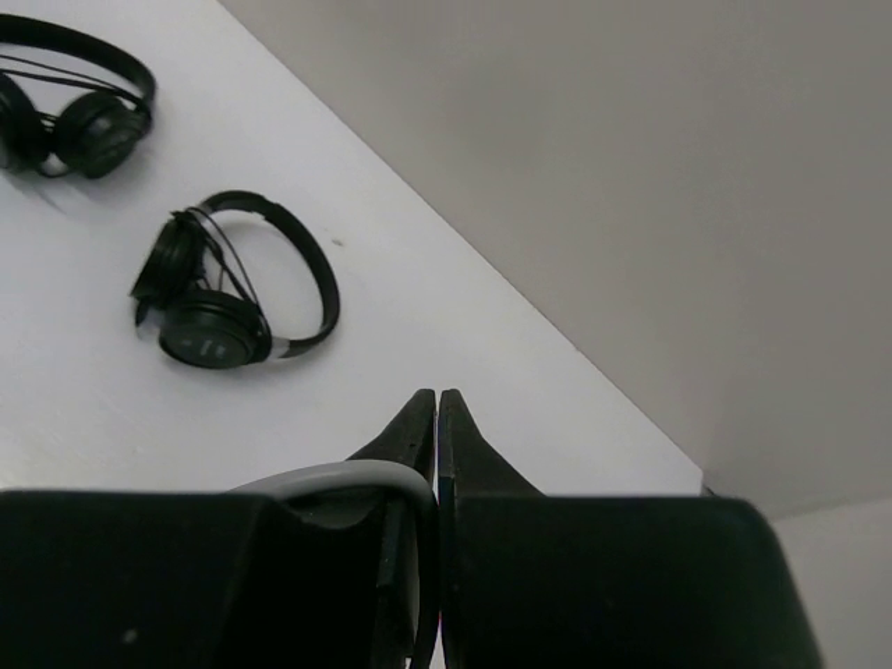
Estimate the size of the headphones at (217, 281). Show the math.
Physical span ≈ 16.7 cm
Edge pixels: (133, 297), (328, 261)
Span in the image = √((328 − 133)² + (297 − 261)²) = 198 px
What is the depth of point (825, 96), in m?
0.41
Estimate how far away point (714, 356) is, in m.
0.59
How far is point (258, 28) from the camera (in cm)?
62.9
